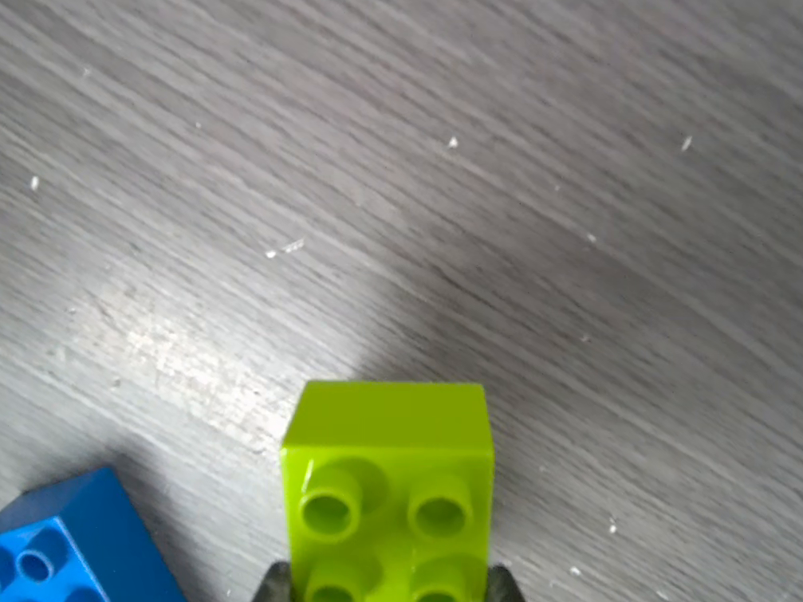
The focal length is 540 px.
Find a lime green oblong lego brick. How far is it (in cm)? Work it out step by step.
Location: (384, 447)
Edge pixels: (292, 570), (485, 573)
Size in the image = √((485 − 292)² + (573 − 570)²) = 193 px
Real size ≈ 3.0 cm
Depth = focal length × real size / size in the image = 540 × 3.0 / 193 = 8.4 cm
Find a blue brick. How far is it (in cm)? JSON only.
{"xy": [65, 564], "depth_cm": 12.7}
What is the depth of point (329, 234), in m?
0.116
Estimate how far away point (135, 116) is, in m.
0.115
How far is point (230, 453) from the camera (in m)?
0.134
